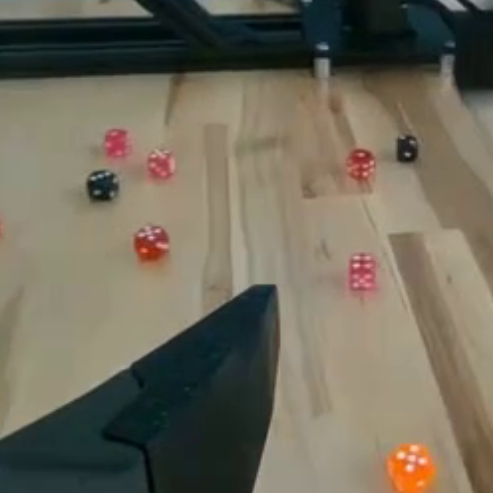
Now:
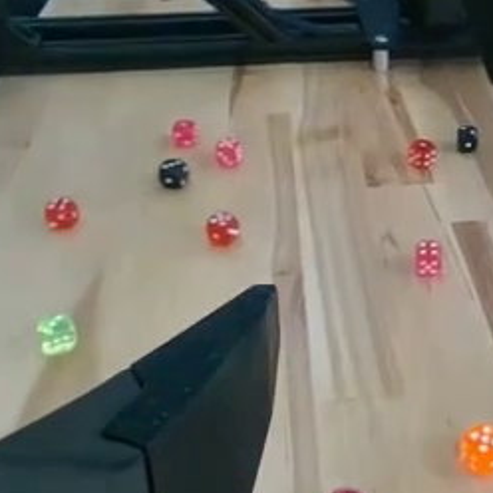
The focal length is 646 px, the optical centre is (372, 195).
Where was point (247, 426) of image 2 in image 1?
on the gripper
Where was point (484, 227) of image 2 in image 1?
[420, 239]
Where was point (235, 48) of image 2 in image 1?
[173, 55]
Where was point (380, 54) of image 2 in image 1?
[322, 62]
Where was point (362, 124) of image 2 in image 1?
[301, 133]
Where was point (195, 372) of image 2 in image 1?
on the gripper
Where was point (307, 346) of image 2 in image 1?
hidden
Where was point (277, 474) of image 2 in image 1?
out of view
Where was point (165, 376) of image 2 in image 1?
on the gripper
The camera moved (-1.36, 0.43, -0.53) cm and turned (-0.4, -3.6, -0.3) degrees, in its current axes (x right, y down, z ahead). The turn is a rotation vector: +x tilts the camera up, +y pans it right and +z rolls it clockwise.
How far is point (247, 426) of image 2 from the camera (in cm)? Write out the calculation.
Same point in image 1: it moves with the camera, so can't triangulate
Depth by eye ≈ 8.7 cm
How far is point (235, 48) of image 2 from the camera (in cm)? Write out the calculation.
Same point in image 1: (173, 55)
Lens distortion: small
Corrected for the turn = (173, 55) rotated by (0.4, 3.6, 0.3) degrees = (217, 52)
Disparity in x = 217 − 235 = -18 px
Pixels from centre = 217 − 372 = -155 px
Depth = (focal length × move right − pixels from centre × move ahead) ÷ disparity = (646 × (-1.36) − (-155) × (-0.53)) ÷ (-18) = (-878.56 − 82.15) ÷ (-18) = -960.71 ÷ (-18) = 53.4 cm
